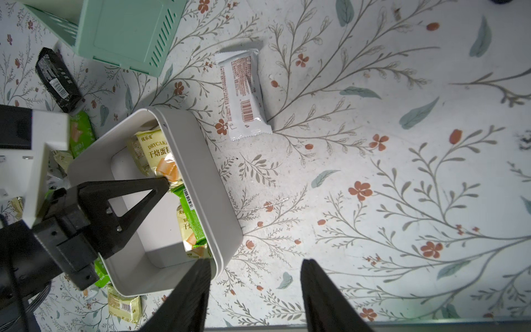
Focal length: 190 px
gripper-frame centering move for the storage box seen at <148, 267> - left: 17 centimetres; down: 18 centimetres
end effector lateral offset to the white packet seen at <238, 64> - left: 2 centimetres
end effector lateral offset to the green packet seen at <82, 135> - left: 29 centimetres
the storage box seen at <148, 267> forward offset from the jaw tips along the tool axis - 13 centimetres
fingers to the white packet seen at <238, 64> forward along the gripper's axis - 15 centimetres
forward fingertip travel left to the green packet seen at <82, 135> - 22 centimetres
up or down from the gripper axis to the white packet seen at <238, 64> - up
